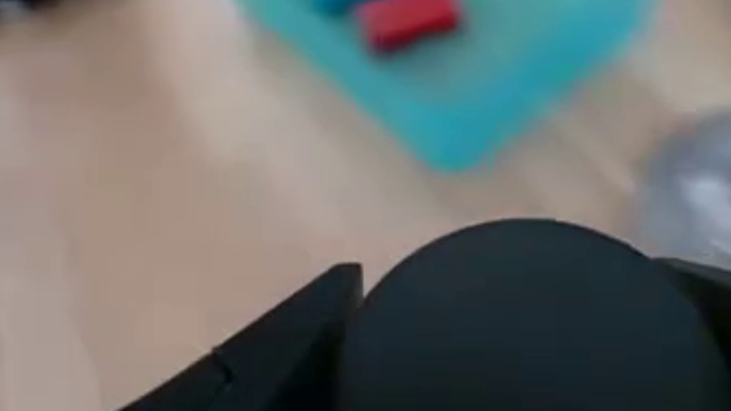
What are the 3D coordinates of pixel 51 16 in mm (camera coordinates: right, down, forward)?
(-230, -141, 550)

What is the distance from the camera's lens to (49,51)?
526 millimetres

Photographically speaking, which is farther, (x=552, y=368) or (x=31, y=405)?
(x=31, y=405)

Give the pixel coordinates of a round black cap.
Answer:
[532, 385]

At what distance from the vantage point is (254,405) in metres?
0.065

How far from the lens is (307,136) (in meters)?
0.428

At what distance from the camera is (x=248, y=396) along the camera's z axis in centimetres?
6.7

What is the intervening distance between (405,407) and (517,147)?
1.064 feet

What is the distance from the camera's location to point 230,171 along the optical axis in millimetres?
427

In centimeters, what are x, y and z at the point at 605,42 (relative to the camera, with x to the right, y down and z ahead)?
(13.9, -9.4, 39.5)

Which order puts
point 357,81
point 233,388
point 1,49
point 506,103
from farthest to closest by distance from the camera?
point 1,49, point 357,81, point 506,103, point 233,388

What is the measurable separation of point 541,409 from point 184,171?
0.382 meters

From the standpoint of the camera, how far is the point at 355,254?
37.6 cm

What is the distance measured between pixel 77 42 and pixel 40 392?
0.261 m

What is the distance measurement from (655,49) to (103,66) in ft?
1.193

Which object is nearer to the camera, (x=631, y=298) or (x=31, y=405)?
(x=631, y=298)

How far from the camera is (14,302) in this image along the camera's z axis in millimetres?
409

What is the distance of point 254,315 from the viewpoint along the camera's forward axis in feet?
1.216
